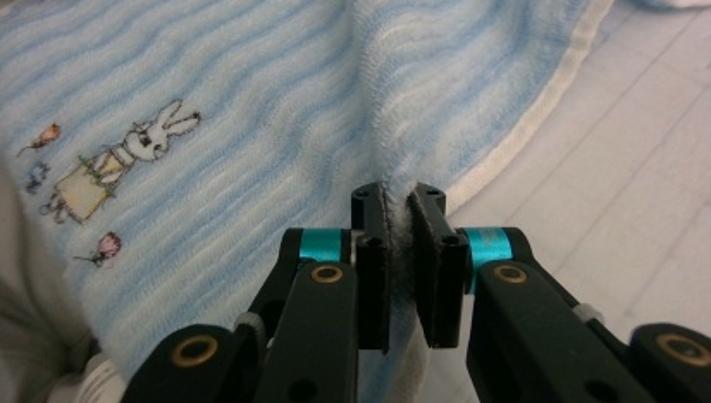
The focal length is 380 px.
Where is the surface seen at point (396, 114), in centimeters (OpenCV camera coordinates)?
(1.2, -2.5, 10.8)

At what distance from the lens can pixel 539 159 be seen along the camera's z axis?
0.410ft

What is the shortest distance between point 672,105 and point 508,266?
118mm

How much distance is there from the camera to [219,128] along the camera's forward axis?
12.7cm

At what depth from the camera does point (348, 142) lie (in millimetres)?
114

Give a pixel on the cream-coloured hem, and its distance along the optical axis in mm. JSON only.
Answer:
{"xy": [524, 131], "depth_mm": 116}

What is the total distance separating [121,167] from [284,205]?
5.8cm

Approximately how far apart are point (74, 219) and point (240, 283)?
58 mm

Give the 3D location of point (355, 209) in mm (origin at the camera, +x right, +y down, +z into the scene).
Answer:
(0, 2, 89)

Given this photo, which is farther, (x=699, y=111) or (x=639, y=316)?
(x=699, y=111)

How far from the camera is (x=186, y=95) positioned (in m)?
0.139

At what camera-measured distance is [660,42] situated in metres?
0.148

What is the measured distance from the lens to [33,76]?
15.9 centimetres

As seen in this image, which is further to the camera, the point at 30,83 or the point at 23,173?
the point at 30,83

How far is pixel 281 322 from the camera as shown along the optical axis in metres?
0.055

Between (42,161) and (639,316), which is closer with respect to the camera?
(639,316)

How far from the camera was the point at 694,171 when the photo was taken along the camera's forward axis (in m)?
0.120

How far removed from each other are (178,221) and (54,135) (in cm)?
7.3
